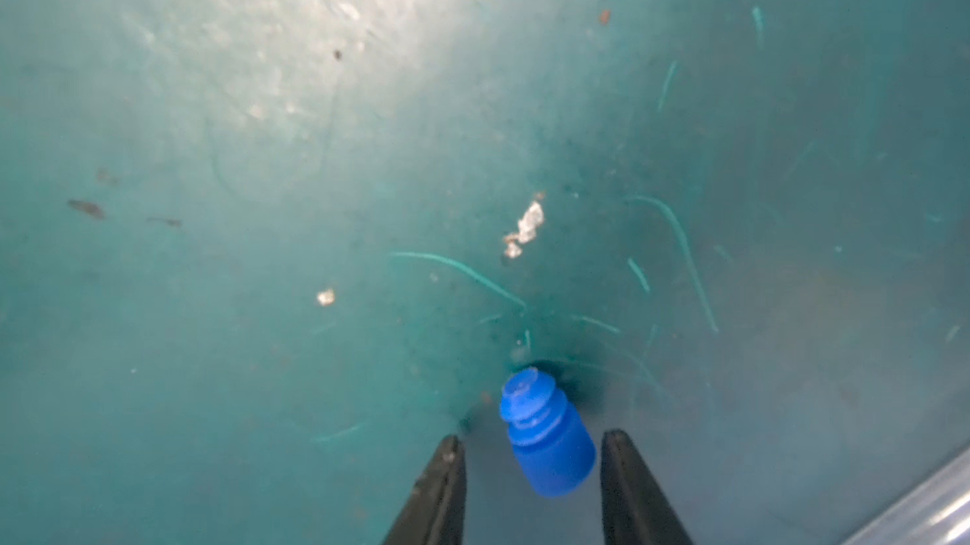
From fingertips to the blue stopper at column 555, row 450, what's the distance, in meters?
0.012 m.
